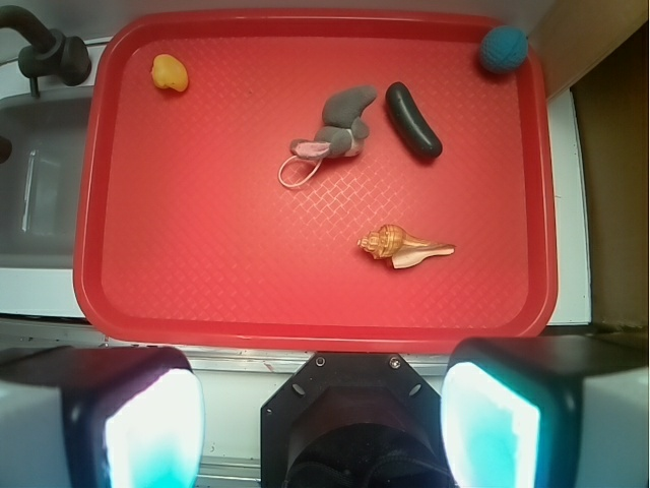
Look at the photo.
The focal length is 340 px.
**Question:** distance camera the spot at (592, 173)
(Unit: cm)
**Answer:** That's 29.1 cm.

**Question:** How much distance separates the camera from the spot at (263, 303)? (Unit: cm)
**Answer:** 29.6 cm or so.

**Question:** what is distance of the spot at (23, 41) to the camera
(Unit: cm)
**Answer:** Estimated at 31.1 cm.

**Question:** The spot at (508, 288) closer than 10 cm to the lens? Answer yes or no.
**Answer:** No.

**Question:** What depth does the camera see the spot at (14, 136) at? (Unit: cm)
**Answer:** The depth is 32.2 cm.

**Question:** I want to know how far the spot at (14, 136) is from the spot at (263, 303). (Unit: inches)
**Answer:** It's about 12.5 in.

